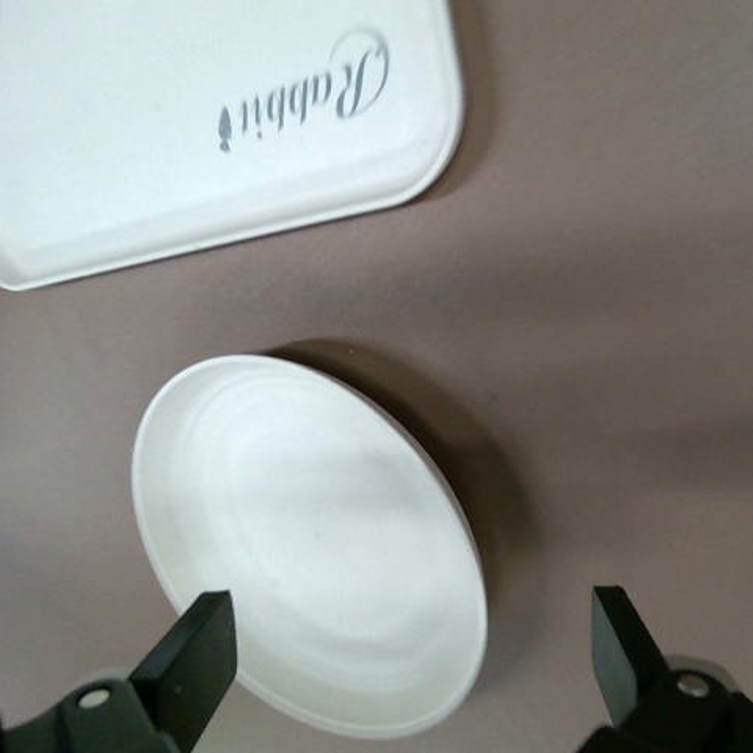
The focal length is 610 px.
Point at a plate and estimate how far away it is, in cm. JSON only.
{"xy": [284, 493], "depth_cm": 29.8}
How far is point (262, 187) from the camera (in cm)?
24.8
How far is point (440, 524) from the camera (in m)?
0.259
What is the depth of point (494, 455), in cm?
24.6
